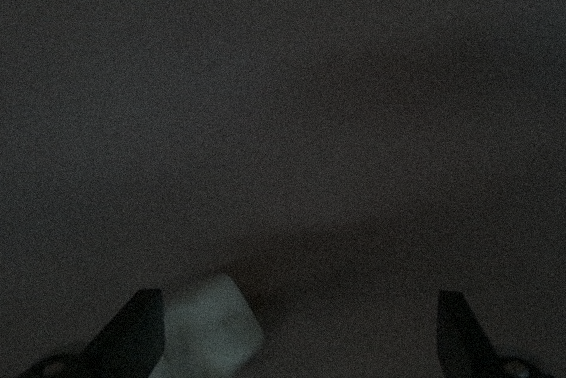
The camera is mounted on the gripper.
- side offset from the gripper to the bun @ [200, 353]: 1.5 in to the left
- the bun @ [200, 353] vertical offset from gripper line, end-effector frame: 0.7 in down
